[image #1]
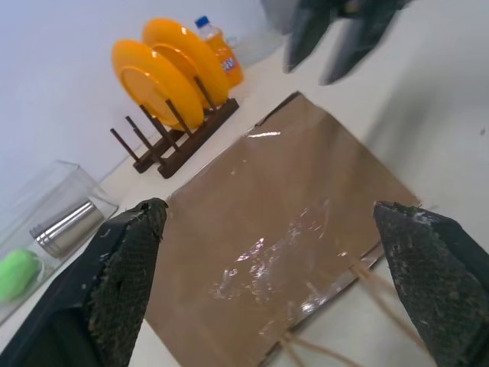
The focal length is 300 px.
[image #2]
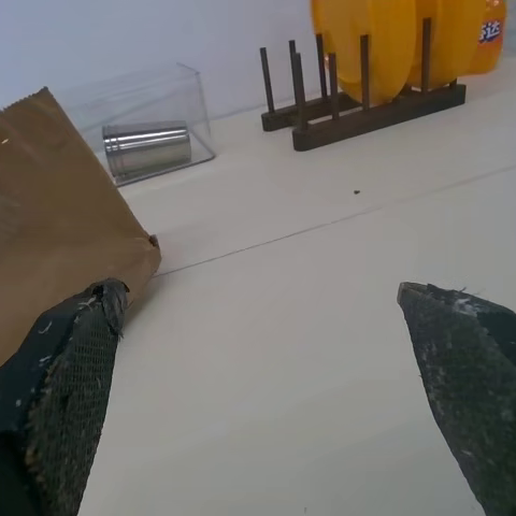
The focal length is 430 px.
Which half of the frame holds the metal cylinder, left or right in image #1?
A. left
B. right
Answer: A. left
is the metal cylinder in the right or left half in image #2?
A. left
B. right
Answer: A. left
